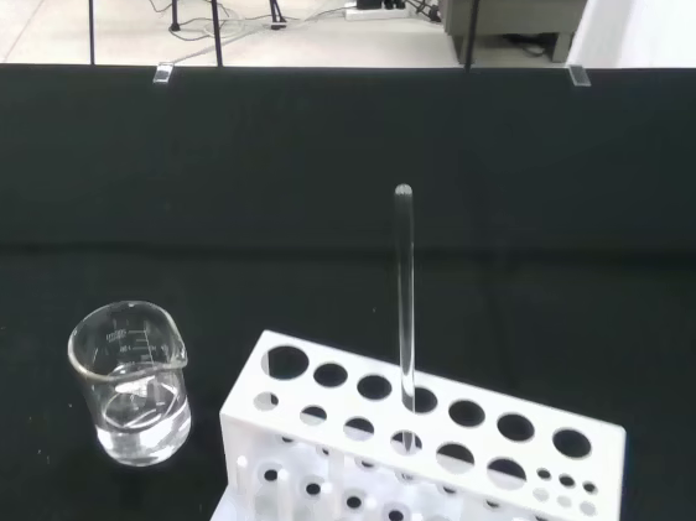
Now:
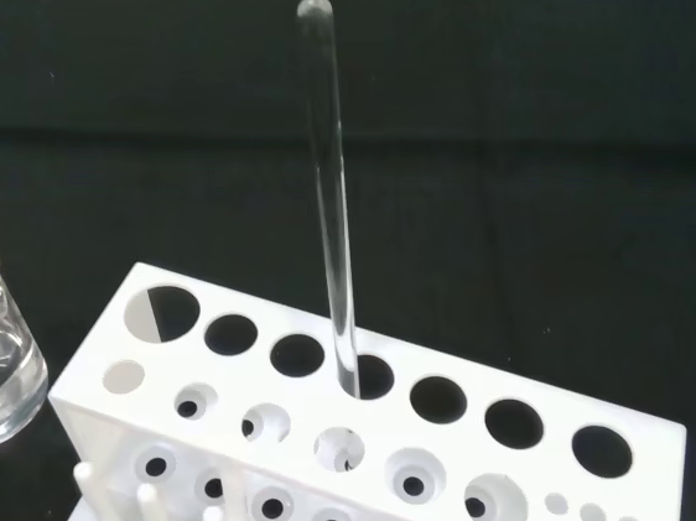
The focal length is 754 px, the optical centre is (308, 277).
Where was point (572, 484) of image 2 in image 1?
[553, 462]
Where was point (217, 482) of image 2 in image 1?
[314, 485]
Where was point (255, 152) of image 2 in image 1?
[322, 258]
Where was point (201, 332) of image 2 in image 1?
[311, 374]
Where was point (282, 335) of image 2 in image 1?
[364, 376]
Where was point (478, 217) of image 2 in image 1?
[488, 303]
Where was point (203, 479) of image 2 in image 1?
[304, 483]
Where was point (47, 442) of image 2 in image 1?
[195, 460]
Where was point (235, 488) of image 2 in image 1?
[336, 478]
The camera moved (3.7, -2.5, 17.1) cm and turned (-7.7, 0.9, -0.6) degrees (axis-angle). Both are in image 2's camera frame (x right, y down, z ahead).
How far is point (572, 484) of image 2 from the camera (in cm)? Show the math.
In image 1: (553, 462)
Lens distortion: small
With the camera's turn undone = (553, 462) rotated by (7.7, -0.9, 0.6) degrees = (533, 359)
Parallax in y = 359 - 484 = -125 px
Pixels from centre = 359 - 277 = 82 px
Depth = (focal length * move down - pixels from centre * move ahead) / parallax = (754 * (-2.5) - 82 * 17.1) / (-125) = (-1885 - 1402.2) / (-125) = -3287.2 / (-125) = 26.3 cm
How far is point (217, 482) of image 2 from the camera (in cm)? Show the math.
In image 1: (314, 485)
Lens distortion: small
With the camera's turn undone = (314, 485) rotated by (7.7, -0.9, 0.6) degrees = (301, 379)
Parallax in y = 379 - 482 = -103 px
Pixels from centre = 379 - 277 = 102 px
Depth = (focal length * move down - pixels from centre * move ahead) / parallax = (754 * (-2.5) - 102 * 17.1) / (-103) = (-1885 - 1744.2) / (-103) = -3629.2 / (-103) = 35.2 cm
